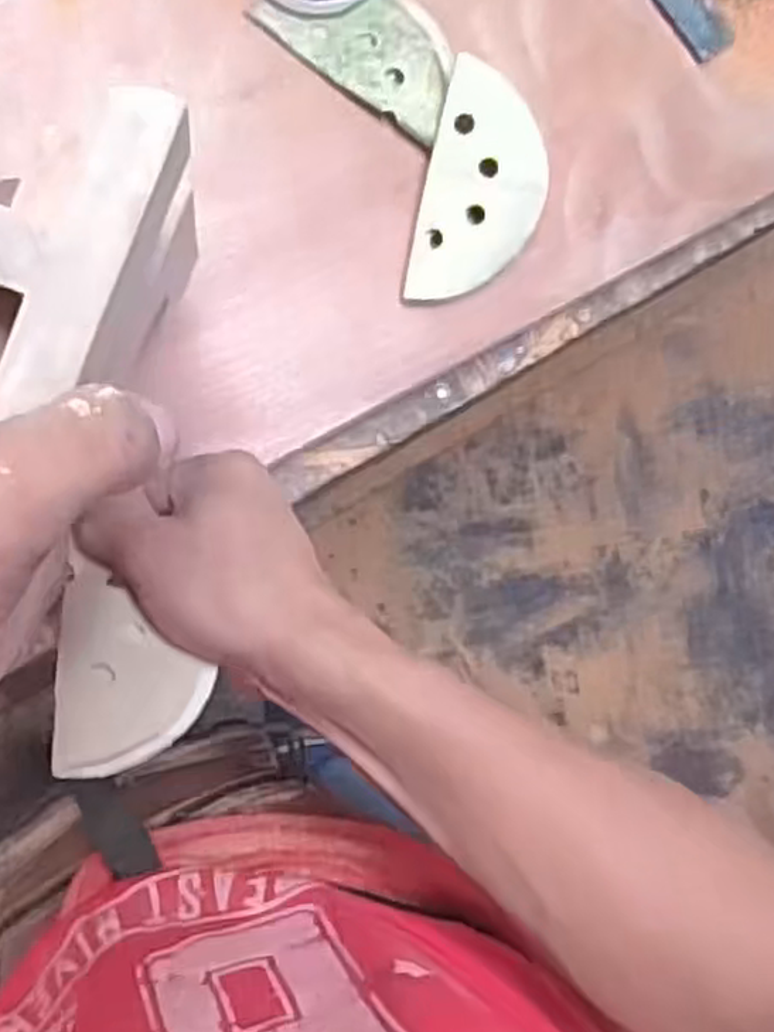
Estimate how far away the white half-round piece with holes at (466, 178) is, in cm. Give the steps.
Opposite edges: (478, 58), (416, 305)
True span ≈ 12.9 cm
Span in pixels = √((478 - 416)² + (305 - 58)²) = 255 px
Focal length ≈ 960 px
Depth = focal length × true span / span in pixels = 960 × 12.9 / 255 = 48.6 cm
